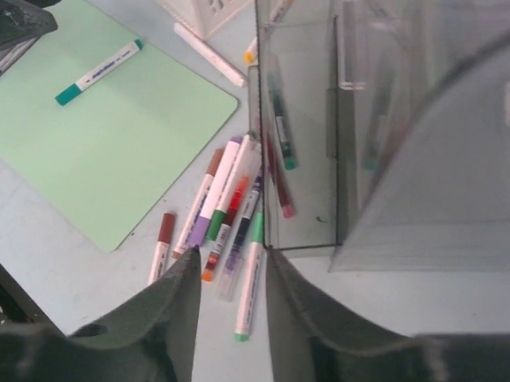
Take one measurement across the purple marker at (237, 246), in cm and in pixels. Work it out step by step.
True span ~ 12.6 cm
Opposite edges: (223, 300), (256, 177)
Apparent span = sqrt((256 - 223)**2 + (300 - 177)**2) = 127 px
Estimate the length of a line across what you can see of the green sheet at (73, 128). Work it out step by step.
True span ~ 21.5 cm
Opposite edges: (28, 181), (147, 44)
Apparent span = sqrt((147 - 28)**2 + (181 - 44)**2) = 181 px
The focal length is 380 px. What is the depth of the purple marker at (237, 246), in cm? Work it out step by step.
Depth = focal length * true span / apparent span = 380 * 12.6 / 127 = 37.7 cm
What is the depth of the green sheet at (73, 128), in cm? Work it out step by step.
Depth = focal length * true span / apparent span = 380 * 21.5 / 181 = 45.1 cm
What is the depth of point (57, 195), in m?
0.422
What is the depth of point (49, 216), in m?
0.417
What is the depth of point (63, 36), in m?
0.487
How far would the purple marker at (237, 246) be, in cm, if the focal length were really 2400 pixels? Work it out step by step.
Depth = focal length * true span / apparent span = 2400 * 12.6 / 127 = 238.1 cm
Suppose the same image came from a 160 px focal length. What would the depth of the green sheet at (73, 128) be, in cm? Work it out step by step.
Depth = focal length * true span / apparent span = 160 * 21.5 / 181 = 19.0 cm
